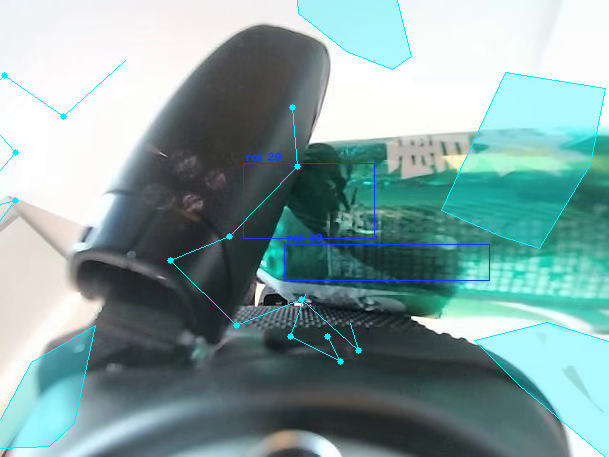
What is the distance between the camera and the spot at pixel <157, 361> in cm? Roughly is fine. 5
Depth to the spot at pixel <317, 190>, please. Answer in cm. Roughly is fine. 8
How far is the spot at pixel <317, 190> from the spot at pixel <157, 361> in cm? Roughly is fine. 6
